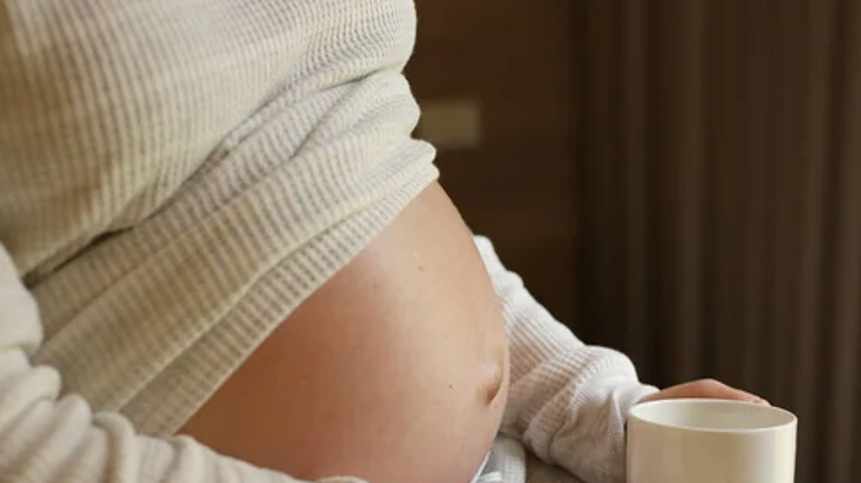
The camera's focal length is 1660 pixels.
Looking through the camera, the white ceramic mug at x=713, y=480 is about 81 centimeters away.
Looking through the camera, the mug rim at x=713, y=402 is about 89 centimeters away.
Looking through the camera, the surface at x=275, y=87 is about 80 centimeters away.
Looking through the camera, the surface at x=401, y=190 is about 83 centimeters away.
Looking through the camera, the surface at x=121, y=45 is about 74 centimeters away.
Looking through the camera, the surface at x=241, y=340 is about 76 centimeters away.
